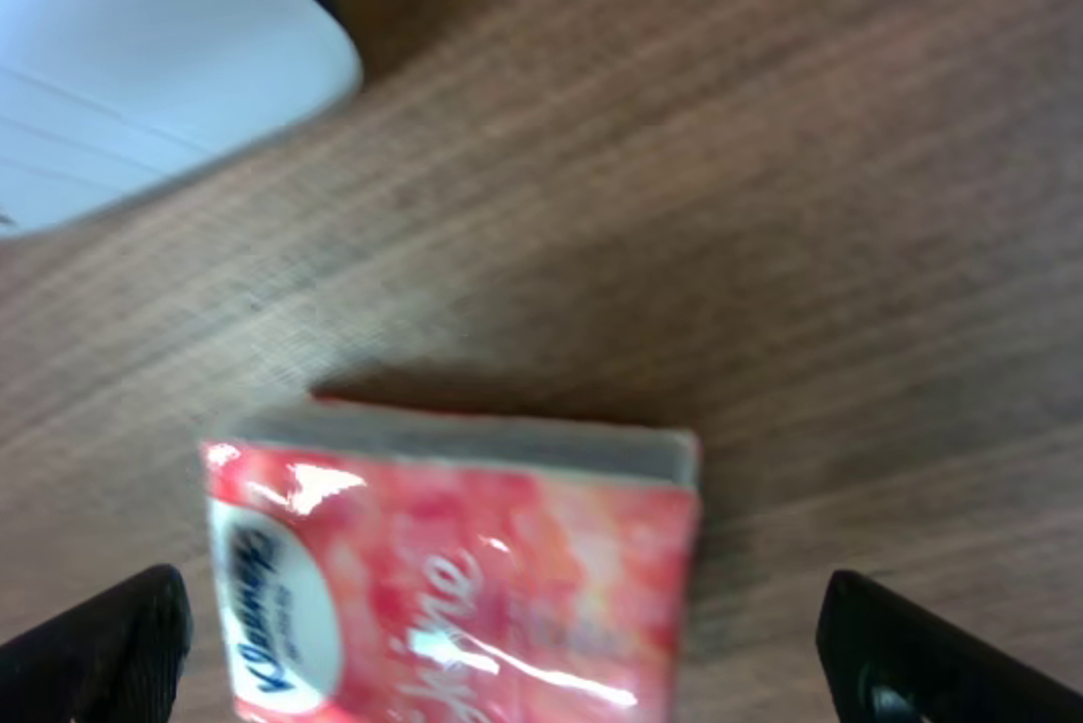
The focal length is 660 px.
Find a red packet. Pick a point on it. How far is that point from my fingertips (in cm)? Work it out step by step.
Where the fingertips would meet: at (502, 600), depth ≈ 9.5 cm
Red packet: at (454, 549), depth ≈ 8.9 cm
Forward = object depth - fingertip depth = 8.9 - 9.5 = -0.6 cm
Right of the fingertips ≈ -0.7 cm
Down from the fingertips ≈ -0.9 cm
Distance = √(forward² + right² + down²) = √((-0.6)² + (-0.7)² + (-0.9)²) = 1.3 cm
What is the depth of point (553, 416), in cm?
11.7
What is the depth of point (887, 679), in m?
0.078
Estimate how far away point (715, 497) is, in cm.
11.3
